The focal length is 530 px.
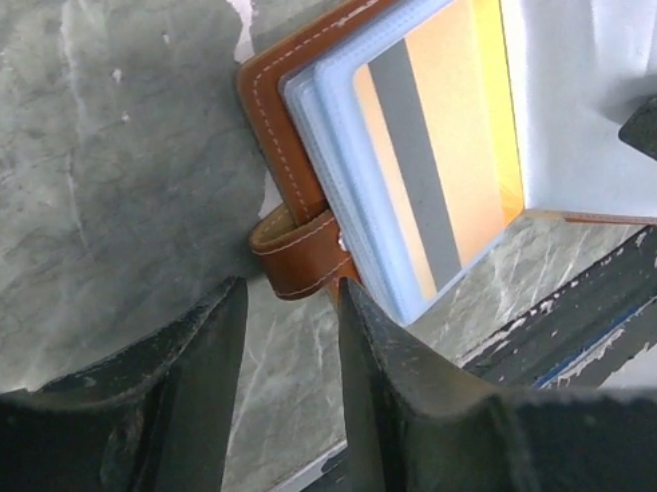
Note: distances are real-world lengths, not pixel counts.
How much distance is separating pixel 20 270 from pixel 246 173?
2.30 inches

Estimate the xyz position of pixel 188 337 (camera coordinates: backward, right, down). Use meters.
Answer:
(-0.096, -0.026, 0.017)

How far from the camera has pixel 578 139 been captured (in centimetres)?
16.5

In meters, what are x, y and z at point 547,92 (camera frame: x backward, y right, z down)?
(-0.158, 0.066, -0.046)

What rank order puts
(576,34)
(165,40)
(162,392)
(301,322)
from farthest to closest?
(301,322) → (576,34) → (165,40) → (162,392)

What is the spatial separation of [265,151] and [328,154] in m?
0.016

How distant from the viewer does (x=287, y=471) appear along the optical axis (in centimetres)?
20.5

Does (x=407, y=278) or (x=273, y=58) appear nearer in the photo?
(x=273, y=58)

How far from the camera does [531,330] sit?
272mm

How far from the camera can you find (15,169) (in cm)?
10.6

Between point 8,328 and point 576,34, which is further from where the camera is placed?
point 576,34

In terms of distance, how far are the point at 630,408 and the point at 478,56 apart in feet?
0.428

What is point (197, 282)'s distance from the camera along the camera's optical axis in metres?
0.144

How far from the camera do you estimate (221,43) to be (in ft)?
0.391

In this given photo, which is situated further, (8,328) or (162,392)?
(8,328)

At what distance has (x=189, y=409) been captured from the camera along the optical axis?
0.251 feet

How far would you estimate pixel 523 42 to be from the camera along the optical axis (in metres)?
0.150

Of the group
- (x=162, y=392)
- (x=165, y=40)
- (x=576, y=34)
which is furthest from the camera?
(x=576, y=34)

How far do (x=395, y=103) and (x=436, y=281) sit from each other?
6.6 cm

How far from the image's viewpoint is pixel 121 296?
13.2 cm

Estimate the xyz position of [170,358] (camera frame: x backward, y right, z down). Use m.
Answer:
(-0.086, -0.026, 0.019)

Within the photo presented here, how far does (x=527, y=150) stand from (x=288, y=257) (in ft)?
0.294

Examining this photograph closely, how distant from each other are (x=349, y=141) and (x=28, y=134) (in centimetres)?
7.2
